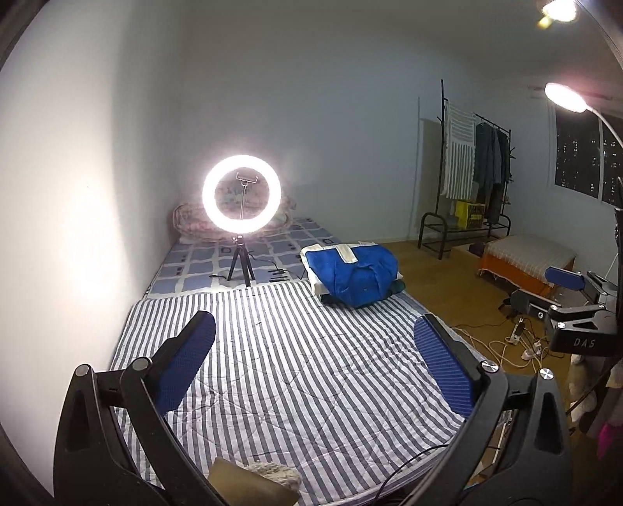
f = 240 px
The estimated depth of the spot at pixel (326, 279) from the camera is seventy-seven centimetres.
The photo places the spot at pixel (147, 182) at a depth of one hundred centimetres.
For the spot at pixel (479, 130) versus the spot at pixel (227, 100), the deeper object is the spot at pixel (479, 130).
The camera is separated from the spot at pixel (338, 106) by one hundred ninety-six centimetres.
